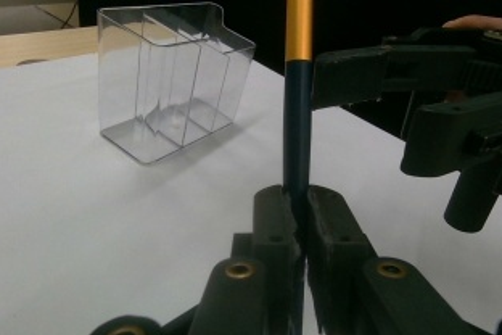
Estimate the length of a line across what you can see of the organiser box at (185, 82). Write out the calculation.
Physical span ≈ 12.8 cm
Edge pixels: (98, 84), (244, 81)
Apparent span = √((244 - 98)² + (84 - 81)²) = 146 px
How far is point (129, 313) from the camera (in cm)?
19.3
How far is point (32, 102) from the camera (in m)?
0.298
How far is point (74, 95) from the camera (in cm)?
32.1
